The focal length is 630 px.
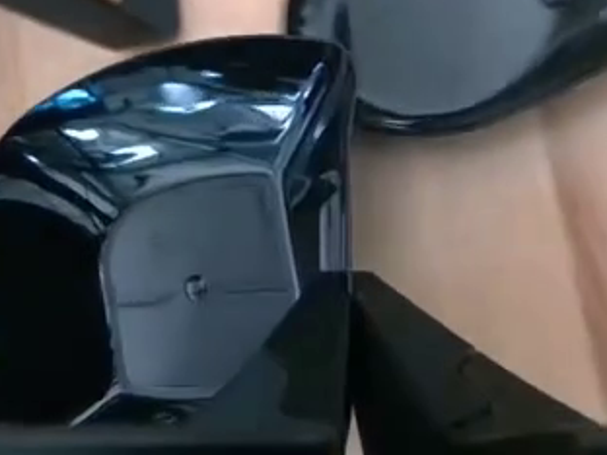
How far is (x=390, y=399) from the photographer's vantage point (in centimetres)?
7.3

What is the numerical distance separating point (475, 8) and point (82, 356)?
93 millimetres

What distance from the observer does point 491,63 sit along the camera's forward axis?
0.339 ft

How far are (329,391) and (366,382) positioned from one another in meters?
0.020

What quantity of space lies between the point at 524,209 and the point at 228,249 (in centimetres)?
5.2

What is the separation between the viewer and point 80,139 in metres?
0.113

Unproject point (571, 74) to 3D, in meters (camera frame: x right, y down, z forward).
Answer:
(0.042, -0.024, 0.099)

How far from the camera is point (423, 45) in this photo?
0.353 ft

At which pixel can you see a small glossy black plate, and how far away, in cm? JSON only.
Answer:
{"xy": [181, 238], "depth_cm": 11.0}

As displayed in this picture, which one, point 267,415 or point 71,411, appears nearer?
point 267,415

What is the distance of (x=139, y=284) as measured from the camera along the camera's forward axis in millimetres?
112

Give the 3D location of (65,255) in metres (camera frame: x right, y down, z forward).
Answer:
(-0.044, 0.005, 0.115)

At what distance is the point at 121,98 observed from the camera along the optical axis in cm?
11.1

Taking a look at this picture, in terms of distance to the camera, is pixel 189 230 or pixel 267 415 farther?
pixel 189 230

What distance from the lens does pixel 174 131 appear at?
0.358 ft

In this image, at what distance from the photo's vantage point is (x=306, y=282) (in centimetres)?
10.6

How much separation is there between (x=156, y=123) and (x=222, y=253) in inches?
1.01
